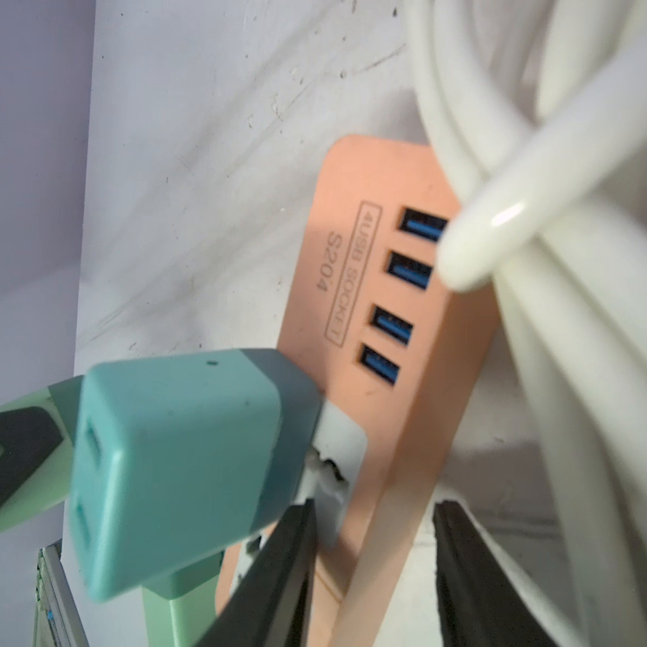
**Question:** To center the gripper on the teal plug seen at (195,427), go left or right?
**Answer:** Looks like left.

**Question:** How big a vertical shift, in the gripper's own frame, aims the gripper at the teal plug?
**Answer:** Approximately 0.039 metres up.

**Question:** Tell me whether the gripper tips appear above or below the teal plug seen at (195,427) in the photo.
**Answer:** In the photo, the gripper tips are below the teal plug seen at (195,427).

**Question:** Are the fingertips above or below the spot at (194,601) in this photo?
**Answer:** The fingertips appear above the spot at (194,601) in the photo.

